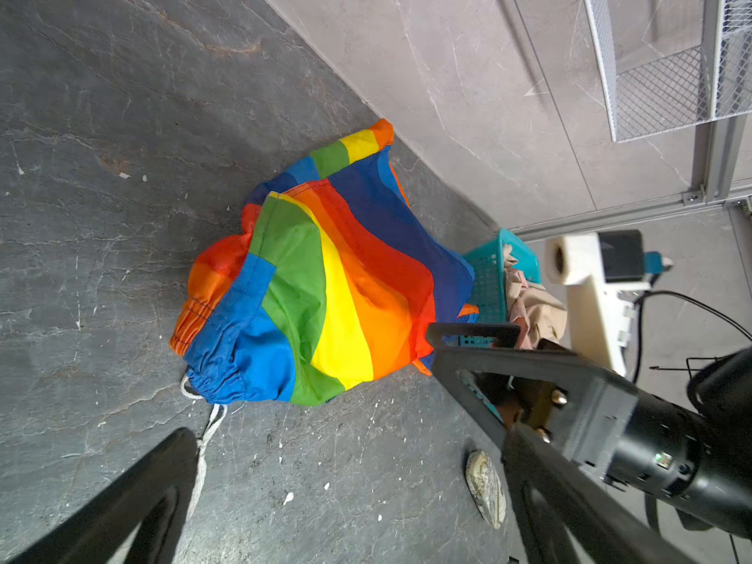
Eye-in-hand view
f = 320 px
Measured sideways from the fingers, the position of the shorts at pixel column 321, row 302 is 2.1 cm to the left.
The approach depth from the fingertips to the shorts is about 14.3 cm.
